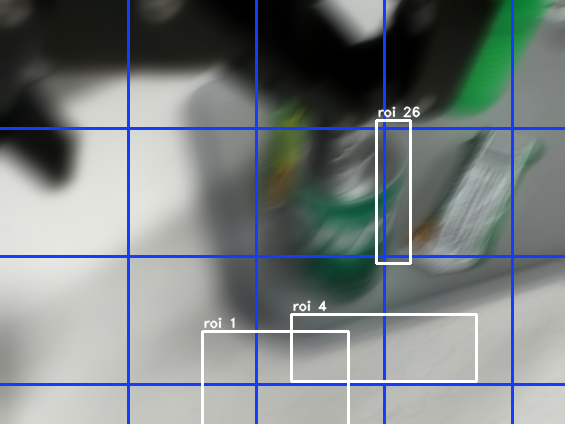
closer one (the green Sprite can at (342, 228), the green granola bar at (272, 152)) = the green Sprite can
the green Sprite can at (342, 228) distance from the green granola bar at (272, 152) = 0.15 m
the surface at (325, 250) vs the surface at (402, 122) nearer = the surface at (325, 250)
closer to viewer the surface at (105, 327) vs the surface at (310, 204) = the surface at (310, 204)
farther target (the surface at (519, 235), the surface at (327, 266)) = the surface at (519, 235)
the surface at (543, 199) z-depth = 0.33 m
